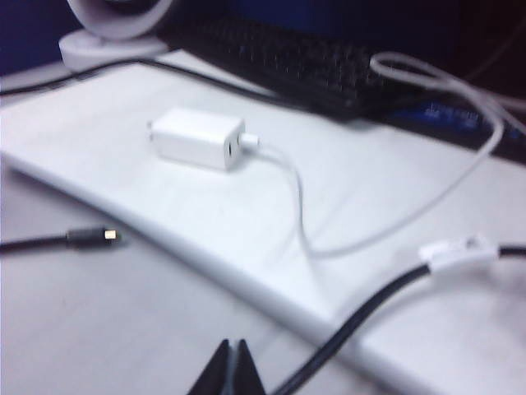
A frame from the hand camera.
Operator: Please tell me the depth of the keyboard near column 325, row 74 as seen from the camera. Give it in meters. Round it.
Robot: ~0.41 meters.
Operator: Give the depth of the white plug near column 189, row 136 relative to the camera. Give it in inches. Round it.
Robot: ~12 inches.
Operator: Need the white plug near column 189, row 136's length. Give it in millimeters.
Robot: ~76 millimeters.
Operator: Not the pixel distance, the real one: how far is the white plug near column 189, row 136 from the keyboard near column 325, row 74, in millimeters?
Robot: ~184 millimeters.
